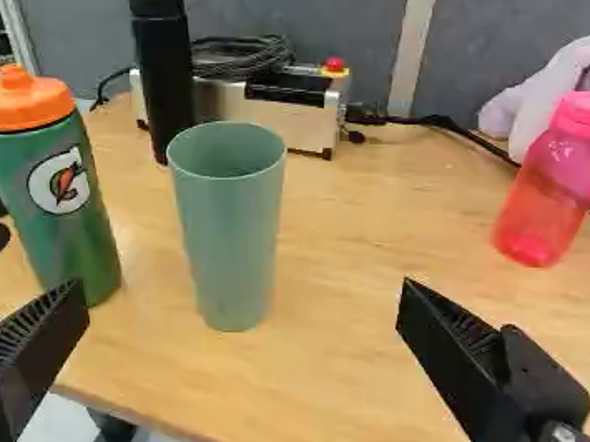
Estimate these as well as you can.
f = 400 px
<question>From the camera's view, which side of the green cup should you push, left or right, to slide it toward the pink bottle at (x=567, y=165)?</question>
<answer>left</answer>
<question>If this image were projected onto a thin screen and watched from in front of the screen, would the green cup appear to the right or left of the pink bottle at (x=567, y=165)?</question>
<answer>left</answer>
